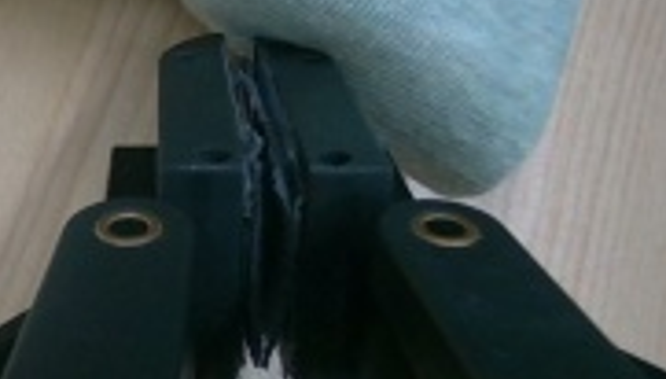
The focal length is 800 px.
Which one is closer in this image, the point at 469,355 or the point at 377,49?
the point at 469,355

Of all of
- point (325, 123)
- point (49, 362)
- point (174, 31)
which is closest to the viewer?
point (49, 362)

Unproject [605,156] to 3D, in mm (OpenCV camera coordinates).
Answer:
(41, -6, 134)

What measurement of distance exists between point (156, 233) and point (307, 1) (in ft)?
0.097

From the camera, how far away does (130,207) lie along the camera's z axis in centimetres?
7.1

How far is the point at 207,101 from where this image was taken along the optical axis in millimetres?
82

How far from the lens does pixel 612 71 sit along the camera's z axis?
0.453 feet

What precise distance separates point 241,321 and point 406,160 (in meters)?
0.028

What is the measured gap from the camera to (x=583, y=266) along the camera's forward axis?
0.423 ft

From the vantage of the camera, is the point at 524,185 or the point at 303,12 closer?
the point at 303,12

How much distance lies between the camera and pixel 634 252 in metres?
0.133

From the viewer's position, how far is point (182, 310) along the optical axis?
0.198 feet

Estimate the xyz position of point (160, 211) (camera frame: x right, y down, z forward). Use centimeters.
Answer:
(-1.5, 0.2, 7.0)

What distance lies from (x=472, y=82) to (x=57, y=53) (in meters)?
0.055

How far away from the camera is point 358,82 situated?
0.089 metres

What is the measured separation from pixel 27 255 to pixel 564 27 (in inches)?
2.77

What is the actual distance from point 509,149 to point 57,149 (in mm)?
56

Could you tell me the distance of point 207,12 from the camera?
0.287 ft

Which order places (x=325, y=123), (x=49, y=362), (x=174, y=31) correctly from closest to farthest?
(x=49, y=362), (x=325, y=123), (x=174, y=31)

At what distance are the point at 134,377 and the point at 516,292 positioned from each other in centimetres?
3.0

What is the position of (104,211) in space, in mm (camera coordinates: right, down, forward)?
(-20, 2, 70)

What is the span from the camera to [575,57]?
136 millimetres
